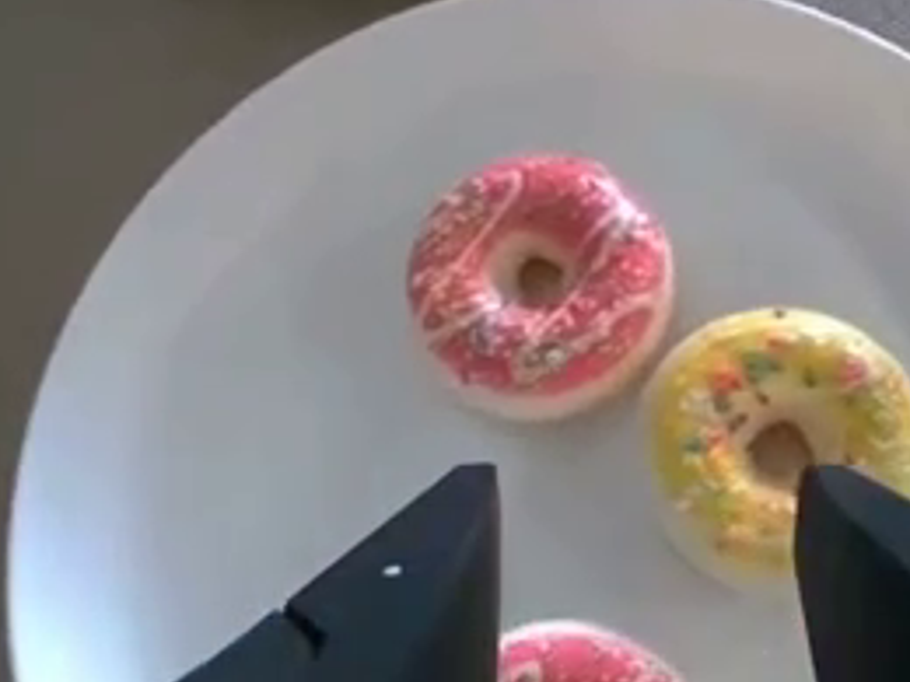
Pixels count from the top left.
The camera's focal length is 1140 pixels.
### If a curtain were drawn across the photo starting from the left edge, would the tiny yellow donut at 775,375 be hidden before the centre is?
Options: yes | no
no

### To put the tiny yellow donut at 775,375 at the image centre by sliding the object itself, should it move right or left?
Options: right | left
left

